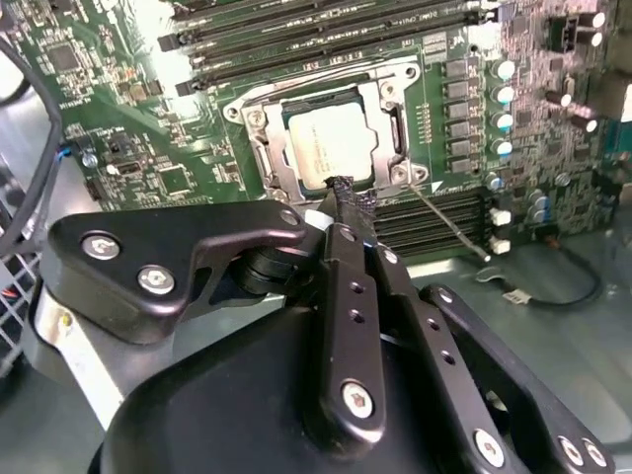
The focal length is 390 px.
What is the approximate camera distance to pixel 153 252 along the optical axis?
7.7cm

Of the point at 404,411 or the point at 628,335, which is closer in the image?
the point at 404,411

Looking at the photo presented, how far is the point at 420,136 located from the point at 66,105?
0.622 feet

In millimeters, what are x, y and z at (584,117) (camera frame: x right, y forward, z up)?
(142, 203, 62)

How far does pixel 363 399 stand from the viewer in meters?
0.06

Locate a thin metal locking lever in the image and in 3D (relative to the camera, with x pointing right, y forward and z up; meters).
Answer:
(449,225), at (0.080, 0.232, 0.006)

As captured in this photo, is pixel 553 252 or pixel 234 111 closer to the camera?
pixel 234 111

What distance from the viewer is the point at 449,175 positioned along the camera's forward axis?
0.23m

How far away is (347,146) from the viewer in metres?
0.21

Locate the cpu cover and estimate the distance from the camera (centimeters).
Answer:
(387, 104), 20.2 centimeters

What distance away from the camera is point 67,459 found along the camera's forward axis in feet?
0.62

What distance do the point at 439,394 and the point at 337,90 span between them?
0.16 metres

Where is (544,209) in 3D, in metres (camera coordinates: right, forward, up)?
(0.139, 0.235, 0.015)

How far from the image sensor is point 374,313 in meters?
0.09

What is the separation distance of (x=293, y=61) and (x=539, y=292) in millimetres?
180

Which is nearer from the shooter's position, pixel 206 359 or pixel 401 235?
pixel 206 359

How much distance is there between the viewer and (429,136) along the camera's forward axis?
213 mm

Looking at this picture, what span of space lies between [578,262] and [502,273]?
40mm

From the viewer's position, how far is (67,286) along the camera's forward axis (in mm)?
68
